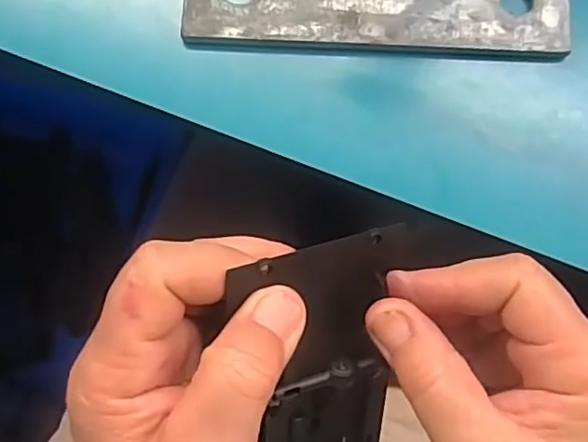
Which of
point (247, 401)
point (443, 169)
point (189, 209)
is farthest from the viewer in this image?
point (189, 209)

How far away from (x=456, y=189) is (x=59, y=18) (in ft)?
0.72

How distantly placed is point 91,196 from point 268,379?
93.6 cm

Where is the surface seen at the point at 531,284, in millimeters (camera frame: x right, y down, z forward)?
(80, 21, 201)

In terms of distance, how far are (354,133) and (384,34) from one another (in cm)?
5.2

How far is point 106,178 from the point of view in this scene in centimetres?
105.2

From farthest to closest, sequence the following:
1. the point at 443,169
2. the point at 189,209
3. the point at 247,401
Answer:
the point at 189,209 > the point at 443,169 > the point at 247,401

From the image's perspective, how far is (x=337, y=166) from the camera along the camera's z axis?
297 mm

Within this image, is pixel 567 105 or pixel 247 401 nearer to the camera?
pixel 247 401

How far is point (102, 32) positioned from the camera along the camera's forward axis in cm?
31.1

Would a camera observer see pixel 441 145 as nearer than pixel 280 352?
No

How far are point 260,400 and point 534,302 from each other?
0.10m

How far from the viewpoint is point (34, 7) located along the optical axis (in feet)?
1.03

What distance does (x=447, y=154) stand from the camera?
298 mm

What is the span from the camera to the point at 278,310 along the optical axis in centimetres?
20.0

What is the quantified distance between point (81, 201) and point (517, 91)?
2.928ft

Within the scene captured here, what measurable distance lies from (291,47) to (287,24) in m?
0.01

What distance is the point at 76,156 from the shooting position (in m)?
1.04

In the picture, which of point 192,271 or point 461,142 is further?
point 461,142

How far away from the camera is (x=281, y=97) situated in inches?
12.18

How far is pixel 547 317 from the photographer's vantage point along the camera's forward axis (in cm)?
19.8

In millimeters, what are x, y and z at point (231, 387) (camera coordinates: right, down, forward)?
(-18, 49, 183)

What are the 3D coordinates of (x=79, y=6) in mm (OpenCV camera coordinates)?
(-110, -111, 313)
